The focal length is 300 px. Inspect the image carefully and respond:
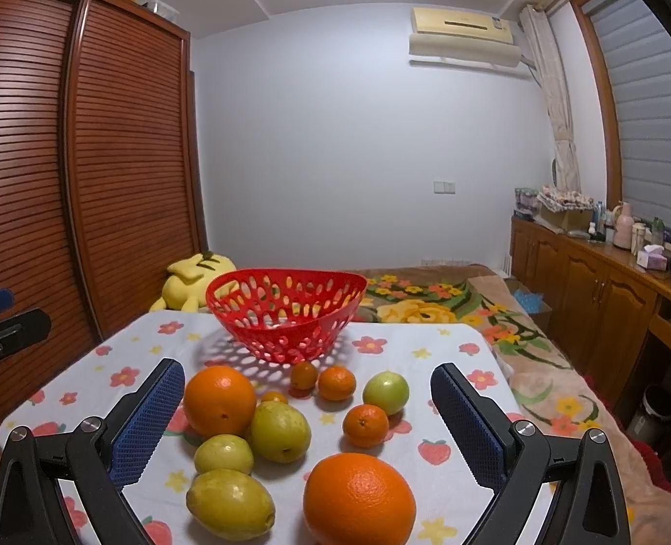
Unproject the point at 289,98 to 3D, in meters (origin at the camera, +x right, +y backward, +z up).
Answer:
(-0.330, -2.006, 1.340)

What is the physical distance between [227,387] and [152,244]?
1.049 meters

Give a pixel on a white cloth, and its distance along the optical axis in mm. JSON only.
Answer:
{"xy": [437, 342], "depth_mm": 456}

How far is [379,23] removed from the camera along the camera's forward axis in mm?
1712

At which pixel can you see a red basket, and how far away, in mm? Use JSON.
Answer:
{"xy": [287, 313], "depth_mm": 537}

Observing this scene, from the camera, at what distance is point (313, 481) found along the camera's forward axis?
0.565ft

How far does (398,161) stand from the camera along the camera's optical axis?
207.9 cm

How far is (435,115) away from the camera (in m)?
1.927

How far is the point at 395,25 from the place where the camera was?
1701 mm

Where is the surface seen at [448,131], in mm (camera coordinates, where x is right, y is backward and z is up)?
(864, -1951, 1048)

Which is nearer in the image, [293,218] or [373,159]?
[373,159]

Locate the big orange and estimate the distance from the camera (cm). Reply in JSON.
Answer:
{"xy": [360, 505], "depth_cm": 14.2}

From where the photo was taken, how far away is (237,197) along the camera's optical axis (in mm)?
2315

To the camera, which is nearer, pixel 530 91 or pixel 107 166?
pixel 107 166

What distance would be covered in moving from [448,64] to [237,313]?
7.715 ft

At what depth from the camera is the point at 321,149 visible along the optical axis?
2117 mm

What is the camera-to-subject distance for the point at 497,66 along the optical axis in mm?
1698

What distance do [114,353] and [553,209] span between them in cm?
201.1

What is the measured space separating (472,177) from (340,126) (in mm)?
1067

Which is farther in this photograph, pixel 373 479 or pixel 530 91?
pixel 530 91
